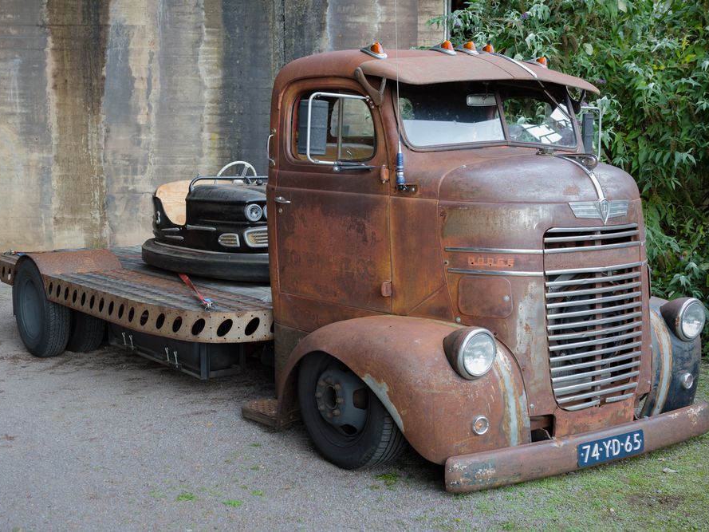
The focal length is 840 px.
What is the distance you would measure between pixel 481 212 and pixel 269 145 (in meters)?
1.71

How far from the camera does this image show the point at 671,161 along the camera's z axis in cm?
761

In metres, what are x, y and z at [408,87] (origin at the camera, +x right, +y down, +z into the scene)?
(0.30, -1.00, 4.70)

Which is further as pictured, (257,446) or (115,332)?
(115,332)

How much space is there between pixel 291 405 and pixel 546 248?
71.5 inches

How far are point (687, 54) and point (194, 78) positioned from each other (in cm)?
720

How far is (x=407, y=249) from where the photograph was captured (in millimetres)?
4576

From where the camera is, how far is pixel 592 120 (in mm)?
5312

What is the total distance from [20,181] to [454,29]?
7.16m

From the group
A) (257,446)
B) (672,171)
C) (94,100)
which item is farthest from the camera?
(94,100)

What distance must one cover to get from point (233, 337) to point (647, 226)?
13.9ft

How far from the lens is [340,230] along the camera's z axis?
16.1 feet

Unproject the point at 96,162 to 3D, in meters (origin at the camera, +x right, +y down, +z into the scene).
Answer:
(-3.81, -1.53, 12.51)

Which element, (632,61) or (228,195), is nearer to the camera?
(228,195)

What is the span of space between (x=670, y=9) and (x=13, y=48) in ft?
29.9

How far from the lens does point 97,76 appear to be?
12351 millimetres

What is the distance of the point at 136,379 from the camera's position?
647 cm

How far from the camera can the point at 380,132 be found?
15.3 ft

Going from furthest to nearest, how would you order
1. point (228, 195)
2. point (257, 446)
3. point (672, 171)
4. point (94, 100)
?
1. point (94, 100)
2. point (672, 171)
3. point (228, 195)
4. point (257, 446)

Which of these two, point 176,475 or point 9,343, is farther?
point 9,343

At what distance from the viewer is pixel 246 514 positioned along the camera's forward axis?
402 cm

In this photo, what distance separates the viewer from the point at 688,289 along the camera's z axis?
7.27 m

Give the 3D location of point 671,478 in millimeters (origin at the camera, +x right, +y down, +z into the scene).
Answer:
(1674, 1126, 4444)
